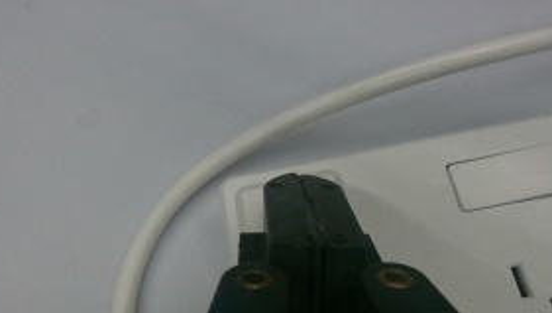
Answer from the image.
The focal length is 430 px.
Input: Which is closer: the point at column 464, row 4, the power strip @ column 482, row 195?
Output: the power strip @ column 482, row 195
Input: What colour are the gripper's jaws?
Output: Black
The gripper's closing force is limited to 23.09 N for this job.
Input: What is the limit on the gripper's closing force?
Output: 23.09 N
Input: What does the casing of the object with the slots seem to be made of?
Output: Plastic
Input: Measure the power strip @ column 482, row 195 to the point at column 154, row 174, straight line. Roughly is fine. Say it as you would aloud.
Output: four inches
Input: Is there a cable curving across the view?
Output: Yes, a cable curves across the view.
